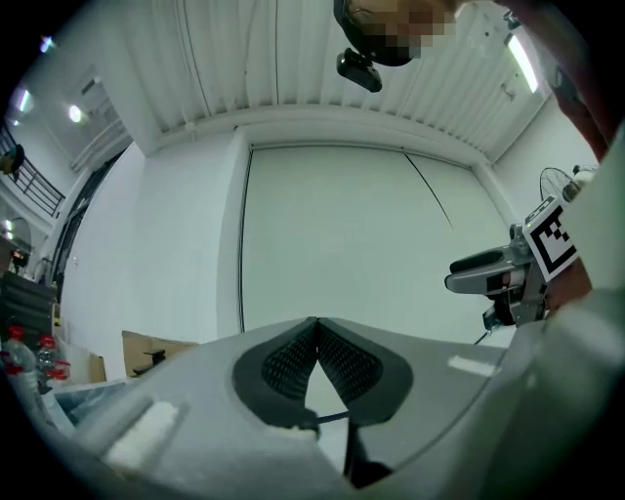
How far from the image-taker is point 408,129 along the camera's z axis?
1.313 metres

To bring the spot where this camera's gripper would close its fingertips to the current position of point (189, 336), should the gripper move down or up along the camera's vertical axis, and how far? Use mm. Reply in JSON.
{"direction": "down", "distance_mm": 326}

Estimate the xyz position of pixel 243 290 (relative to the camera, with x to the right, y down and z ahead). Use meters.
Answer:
(-0.389, 0.246, 0.761)

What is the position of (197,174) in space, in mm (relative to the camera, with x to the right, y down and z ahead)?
(-821, -516, 826)

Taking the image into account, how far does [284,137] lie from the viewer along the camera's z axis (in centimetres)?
123.8

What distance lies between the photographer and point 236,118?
1035mm

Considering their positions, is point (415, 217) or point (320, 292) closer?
point (320, 292)

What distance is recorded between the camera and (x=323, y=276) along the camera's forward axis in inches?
32.35

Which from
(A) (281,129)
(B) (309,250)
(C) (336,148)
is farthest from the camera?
(C) (336,148)

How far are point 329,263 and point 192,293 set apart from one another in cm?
71.6

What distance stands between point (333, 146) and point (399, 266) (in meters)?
1.280

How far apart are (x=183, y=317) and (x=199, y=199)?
0.656 meters

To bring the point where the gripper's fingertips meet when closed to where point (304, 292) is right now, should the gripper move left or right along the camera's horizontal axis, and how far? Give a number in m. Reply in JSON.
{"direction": "left", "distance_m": 0.058}

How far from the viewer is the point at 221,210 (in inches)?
27.50

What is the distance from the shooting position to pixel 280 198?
1.011m

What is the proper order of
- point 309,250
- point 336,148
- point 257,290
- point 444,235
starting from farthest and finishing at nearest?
point 336,148
point 444,235
point 309,250
point 257,290

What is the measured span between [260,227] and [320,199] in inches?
18.28

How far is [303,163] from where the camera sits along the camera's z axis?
1182 millimetres

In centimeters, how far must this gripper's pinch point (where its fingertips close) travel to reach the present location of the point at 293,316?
70.5

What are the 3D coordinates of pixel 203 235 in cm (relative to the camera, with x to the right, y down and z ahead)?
(-55.4, -5.5, 64.3)

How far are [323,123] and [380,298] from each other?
5.174ft

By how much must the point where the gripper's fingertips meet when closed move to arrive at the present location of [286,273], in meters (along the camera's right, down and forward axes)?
(-0.159, 0.101, 0.704)

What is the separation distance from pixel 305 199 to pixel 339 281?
0.610m

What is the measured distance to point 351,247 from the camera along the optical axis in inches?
35.50

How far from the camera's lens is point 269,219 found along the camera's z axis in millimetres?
941

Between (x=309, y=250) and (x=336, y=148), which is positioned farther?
(x=336, y=148)

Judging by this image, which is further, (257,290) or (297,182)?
(297,182)
